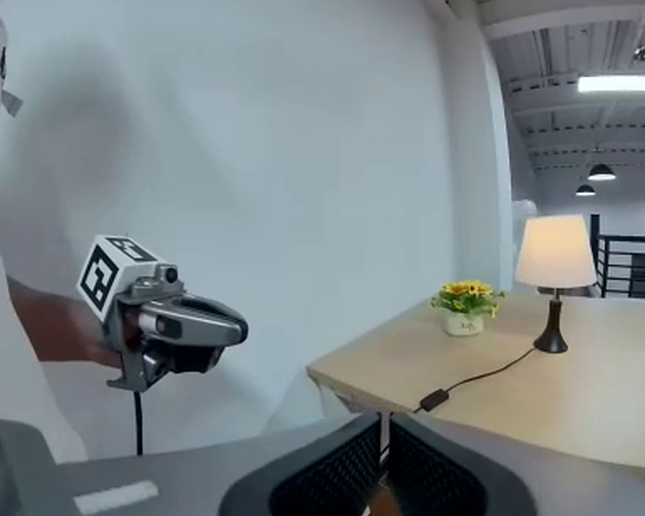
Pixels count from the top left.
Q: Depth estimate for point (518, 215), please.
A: 1.757 m
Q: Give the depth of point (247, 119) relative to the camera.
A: 0.604 m
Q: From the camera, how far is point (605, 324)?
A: 0.478 m
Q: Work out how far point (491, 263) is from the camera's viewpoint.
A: 1.321 m
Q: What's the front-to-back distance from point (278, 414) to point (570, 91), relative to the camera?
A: 1.419 m
